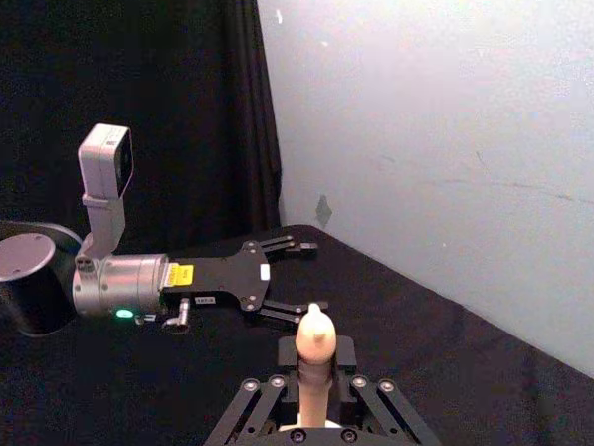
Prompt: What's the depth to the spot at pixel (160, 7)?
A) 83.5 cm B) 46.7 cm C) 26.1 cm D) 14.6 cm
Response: A

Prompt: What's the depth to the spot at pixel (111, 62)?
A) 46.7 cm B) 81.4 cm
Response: B

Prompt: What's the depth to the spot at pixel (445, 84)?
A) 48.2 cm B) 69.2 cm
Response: A

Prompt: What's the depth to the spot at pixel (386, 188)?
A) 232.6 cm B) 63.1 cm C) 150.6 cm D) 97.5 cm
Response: B

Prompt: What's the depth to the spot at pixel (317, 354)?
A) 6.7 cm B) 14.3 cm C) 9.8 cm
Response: B

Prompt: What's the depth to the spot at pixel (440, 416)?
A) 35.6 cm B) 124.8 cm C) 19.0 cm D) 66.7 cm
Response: A

